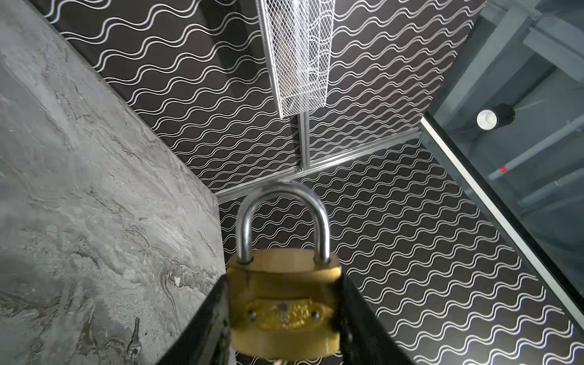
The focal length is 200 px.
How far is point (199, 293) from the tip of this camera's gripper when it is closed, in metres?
0.51

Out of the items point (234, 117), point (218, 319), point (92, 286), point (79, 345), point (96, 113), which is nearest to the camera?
point (218, 319)

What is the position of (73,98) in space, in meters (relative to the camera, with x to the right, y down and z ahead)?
(-0.318, -0.101, 0.303)

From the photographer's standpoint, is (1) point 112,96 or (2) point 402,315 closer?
(1) point 112,96

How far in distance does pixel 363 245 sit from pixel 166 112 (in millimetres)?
736

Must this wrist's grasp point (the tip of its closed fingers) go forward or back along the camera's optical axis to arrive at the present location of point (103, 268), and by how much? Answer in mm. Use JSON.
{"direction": "forward", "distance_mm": 183}

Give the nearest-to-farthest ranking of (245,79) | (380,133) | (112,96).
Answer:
1. (112,96)
2. (245,79)
3. (380,133)

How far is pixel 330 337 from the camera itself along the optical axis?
83 millimetres

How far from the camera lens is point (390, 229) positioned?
29.57 inches

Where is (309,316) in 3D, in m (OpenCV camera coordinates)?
(0.009, 0.053, 0.080)

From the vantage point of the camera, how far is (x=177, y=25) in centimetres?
38.5

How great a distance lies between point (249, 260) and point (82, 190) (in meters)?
0.33

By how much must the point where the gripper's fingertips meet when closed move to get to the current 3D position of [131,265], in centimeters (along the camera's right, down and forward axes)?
(-24.5, 9.0, 23.0)

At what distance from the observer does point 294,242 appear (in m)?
0.78

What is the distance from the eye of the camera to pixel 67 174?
0.26m

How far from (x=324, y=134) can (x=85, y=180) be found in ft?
2.21

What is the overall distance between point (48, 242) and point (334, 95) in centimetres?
66.6

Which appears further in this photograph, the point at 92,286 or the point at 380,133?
the point at 380,133

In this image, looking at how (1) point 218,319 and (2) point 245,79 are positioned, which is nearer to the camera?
(1) point 218,319

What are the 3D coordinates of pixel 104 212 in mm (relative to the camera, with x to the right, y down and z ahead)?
(-271, 58, 303)

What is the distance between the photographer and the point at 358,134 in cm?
86.0

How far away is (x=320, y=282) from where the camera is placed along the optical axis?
7.9 centimetres

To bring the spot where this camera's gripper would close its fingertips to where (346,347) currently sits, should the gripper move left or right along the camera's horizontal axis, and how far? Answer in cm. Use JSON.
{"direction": "right", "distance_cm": 2.3}

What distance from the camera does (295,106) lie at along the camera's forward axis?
0.45 m

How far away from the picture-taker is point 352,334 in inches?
2.92

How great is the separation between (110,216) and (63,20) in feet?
1.01

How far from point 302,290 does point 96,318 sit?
322mm
